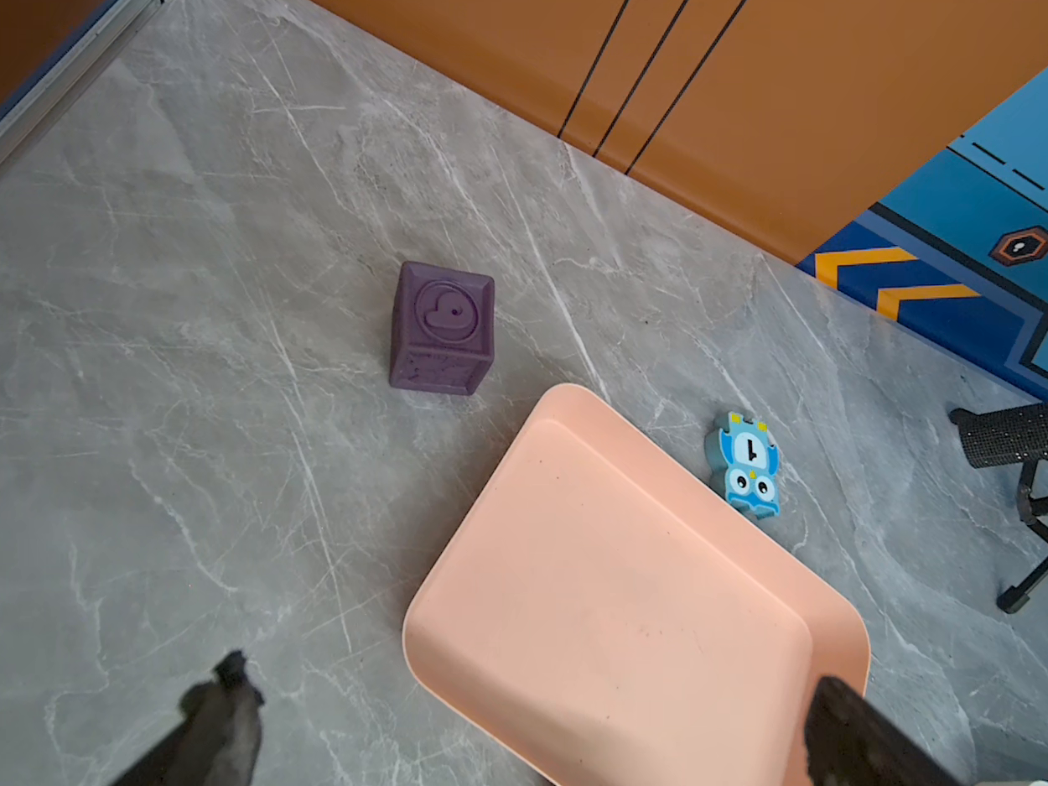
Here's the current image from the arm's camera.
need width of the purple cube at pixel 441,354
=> 2.3 in
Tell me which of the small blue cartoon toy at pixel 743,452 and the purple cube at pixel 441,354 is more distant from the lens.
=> the small blue cartoon toy
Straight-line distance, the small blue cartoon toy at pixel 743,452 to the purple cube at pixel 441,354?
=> 9.3 in
